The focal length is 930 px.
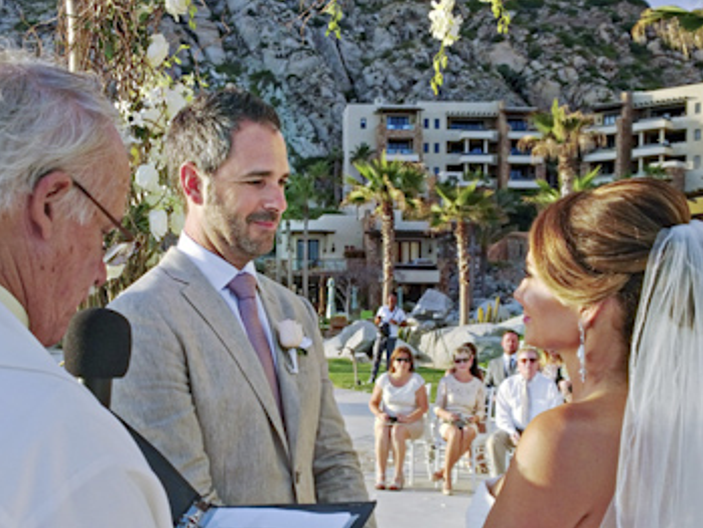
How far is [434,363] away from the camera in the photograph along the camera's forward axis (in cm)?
2630

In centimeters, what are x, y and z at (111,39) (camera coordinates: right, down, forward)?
(-85, -80, 333)

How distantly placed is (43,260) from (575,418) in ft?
4.66

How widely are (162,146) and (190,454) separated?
134 cm

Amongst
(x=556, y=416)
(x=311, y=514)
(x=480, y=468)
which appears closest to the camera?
(x=311, y=514)

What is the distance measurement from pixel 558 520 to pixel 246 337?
0.97m

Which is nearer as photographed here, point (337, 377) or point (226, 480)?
point (226, 480)

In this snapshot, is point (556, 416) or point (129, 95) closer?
point (556, 416)

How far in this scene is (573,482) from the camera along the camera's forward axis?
2.19 m

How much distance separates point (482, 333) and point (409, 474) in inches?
647

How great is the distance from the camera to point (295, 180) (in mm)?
62136

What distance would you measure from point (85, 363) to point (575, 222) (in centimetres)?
127

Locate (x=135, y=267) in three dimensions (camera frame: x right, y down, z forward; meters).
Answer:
(-0.77, 0.01, 3.32)

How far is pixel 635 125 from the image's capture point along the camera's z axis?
255ft

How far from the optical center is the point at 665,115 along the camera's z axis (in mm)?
77594

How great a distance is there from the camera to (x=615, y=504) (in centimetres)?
219

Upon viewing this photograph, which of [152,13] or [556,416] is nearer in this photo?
[556,416]

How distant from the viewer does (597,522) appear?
7.37 feet

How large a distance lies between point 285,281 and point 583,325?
193 feet

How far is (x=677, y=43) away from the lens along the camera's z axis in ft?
58.8

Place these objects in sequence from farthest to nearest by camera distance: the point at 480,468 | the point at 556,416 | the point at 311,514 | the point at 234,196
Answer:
1. the point at 480,468
2. the point at 234,196
3. the point at 556,416
4. the point at 311,514

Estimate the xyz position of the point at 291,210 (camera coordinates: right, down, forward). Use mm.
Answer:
(-4195, -3681, 64541)

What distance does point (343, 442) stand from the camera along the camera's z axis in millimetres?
2783
